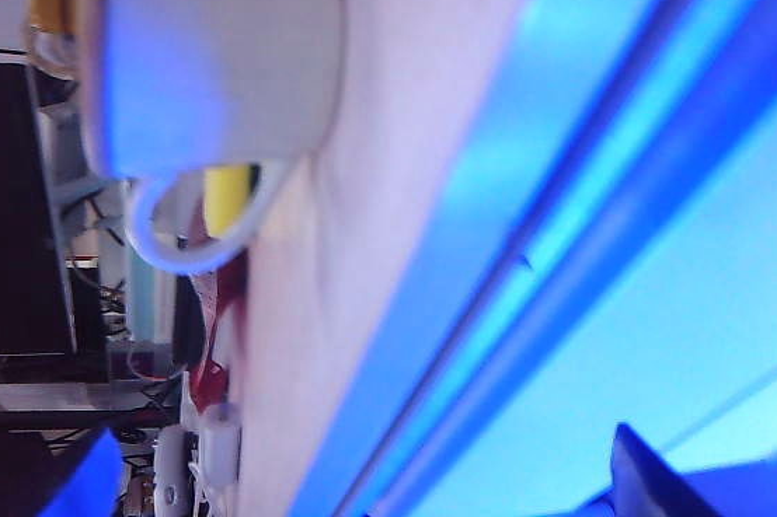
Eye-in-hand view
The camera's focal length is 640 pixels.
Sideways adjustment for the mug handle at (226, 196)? 0.129 meters left
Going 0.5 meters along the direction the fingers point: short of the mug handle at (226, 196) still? no
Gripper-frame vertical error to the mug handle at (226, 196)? 0.156 meters down
